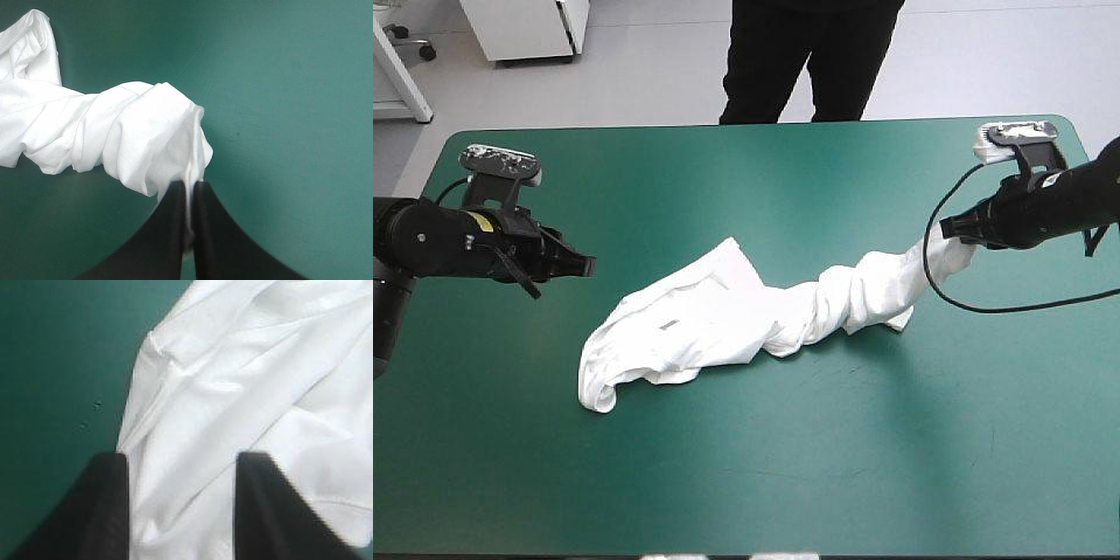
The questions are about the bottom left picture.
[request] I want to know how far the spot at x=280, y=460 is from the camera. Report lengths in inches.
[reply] Somewhere near 13.8in.
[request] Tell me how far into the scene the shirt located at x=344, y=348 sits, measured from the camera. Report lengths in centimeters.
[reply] About 35.6cm from the camera.
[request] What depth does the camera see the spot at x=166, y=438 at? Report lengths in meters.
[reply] Its depth is about 0.360m.
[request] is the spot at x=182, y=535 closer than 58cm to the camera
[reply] Yes
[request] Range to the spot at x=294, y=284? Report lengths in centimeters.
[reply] I'd estimate 34.9cm.
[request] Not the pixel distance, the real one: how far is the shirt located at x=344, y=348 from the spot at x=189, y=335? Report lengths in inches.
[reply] Roughly 3.4in in a straight line.
